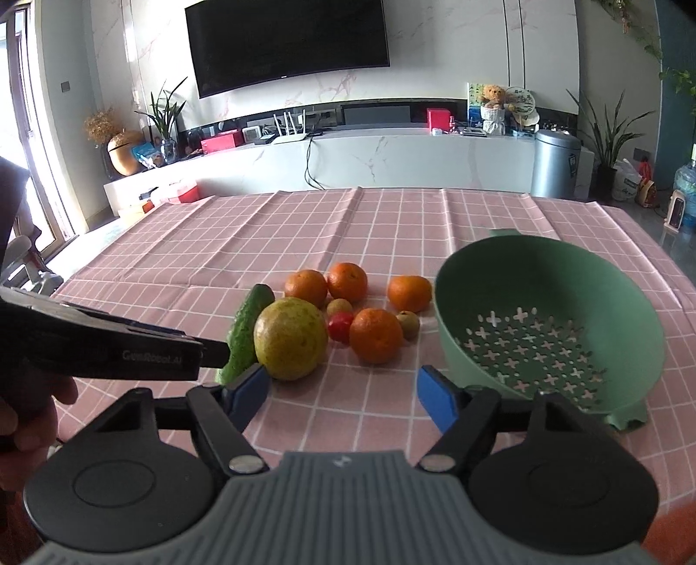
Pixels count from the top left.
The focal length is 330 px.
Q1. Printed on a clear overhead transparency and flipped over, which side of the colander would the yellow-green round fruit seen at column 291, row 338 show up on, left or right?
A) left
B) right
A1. B) right

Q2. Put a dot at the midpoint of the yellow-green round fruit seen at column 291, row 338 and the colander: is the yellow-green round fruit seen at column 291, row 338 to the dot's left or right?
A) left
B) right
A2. A) left

